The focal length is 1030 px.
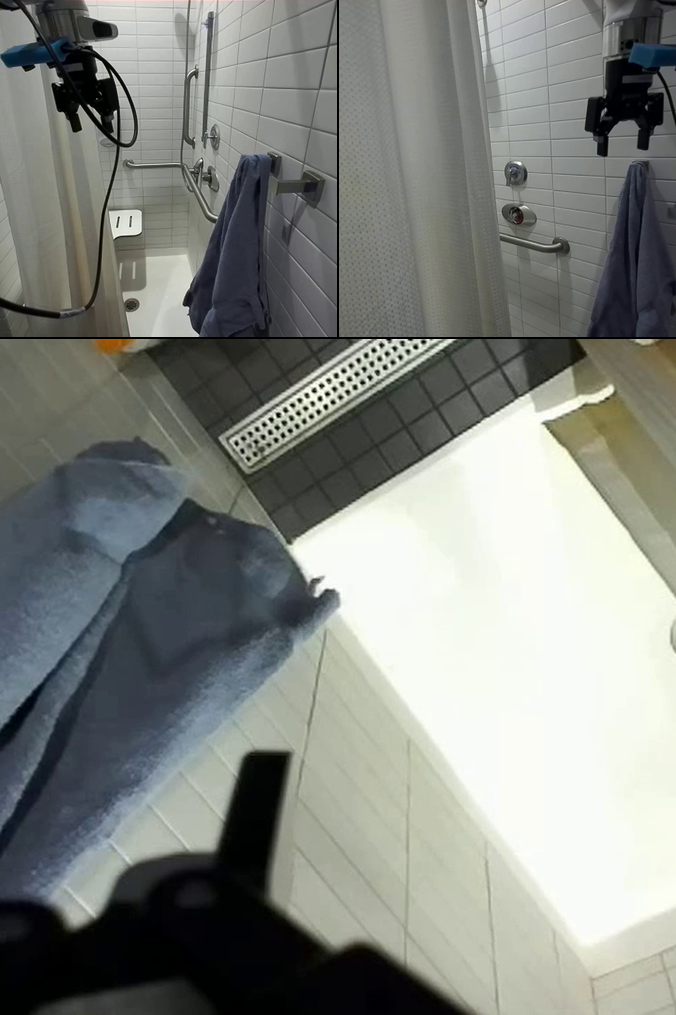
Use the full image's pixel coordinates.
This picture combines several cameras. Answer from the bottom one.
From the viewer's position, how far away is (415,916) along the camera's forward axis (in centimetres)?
130.0

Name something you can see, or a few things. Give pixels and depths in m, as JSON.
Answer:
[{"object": "shower floor", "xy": [533, 698], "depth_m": 1.675}]

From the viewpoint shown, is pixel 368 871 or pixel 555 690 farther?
pixel 555 690

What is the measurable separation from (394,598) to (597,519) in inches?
13.13

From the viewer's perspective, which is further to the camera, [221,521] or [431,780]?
[431,780]

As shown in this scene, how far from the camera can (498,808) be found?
1.775 meters

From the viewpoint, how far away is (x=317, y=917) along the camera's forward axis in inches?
41.68

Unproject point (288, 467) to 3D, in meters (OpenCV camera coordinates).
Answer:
(-0.073, -0.312, 1.540)

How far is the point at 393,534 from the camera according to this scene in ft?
5.165

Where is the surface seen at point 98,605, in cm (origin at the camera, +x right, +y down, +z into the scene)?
(-16.6, -5.0, 72.6)

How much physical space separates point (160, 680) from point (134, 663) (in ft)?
0.075

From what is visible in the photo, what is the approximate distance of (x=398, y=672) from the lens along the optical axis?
1.677 meters

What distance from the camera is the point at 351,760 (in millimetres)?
1364

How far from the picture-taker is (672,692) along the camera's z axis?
1643 millimetres

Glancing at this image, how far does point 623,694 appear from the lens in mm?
1655

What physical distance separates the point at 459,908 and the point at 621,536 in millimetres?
608

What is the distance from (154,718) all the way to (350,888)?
1.785ft

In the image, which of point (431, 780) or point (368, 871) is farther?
point (431, 780)
